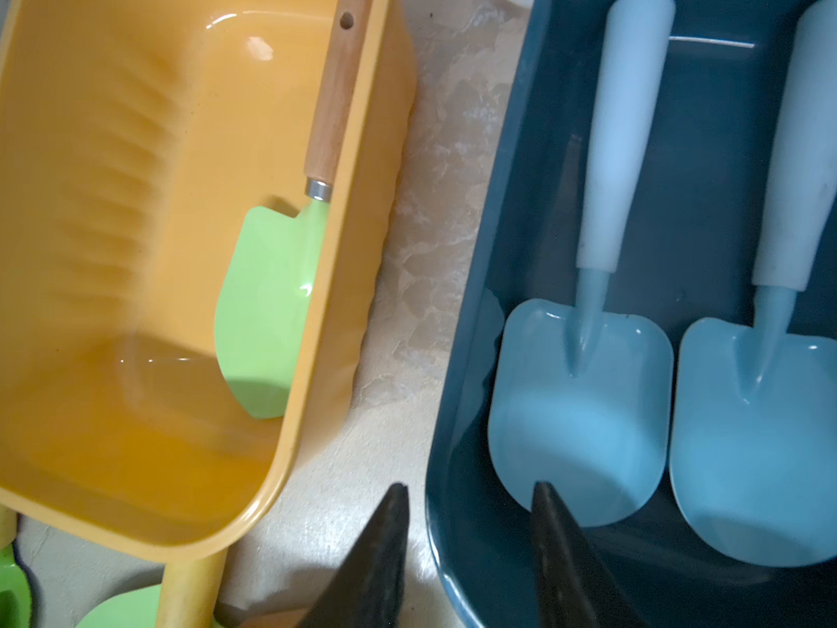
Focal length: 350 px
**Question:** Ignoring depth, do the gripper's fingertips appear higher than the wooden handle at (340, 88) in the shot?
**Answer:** No.

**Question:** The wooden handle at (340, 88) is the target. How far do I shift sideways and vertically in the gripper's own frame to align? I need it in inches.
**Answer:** The gripper should go 2.4 in left and 4.0 in up.

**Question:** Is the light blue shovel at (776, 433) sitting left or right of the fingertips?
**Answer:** I'm going with right.

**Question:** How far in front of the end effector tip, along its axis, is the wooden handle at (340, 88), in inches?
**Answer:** About 4.8 in.

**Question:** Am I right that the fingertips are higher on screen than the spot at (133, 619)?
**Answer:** Yes.

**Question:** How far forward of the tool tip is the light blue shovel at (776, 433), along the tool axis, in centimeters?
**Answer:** About 4.0 cm.

